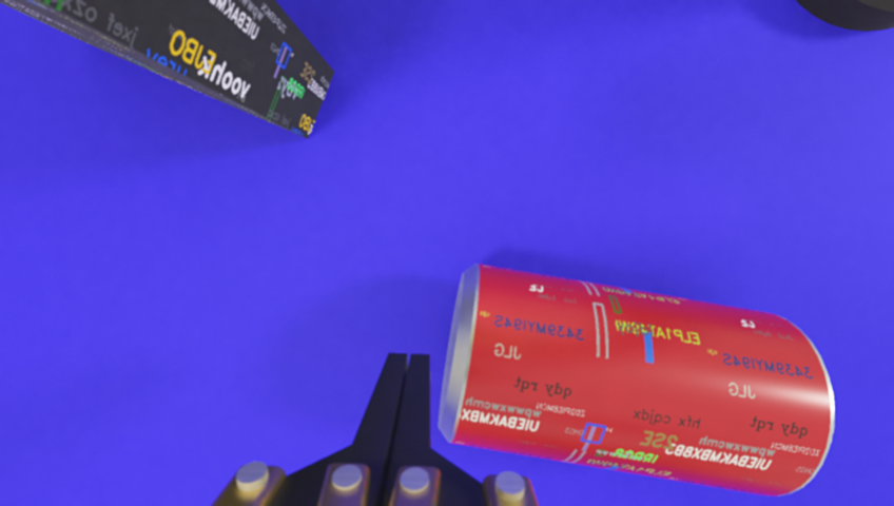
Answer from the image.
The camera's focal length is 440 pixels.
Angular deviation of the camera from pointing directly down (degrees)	5
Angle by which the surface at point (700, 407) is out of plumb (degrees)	82
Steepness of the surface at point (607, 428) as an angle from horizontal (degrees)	13
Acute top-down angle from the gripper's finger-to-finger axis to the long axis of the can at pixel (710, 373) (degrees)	8
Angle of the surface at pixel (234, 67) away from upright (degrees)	0
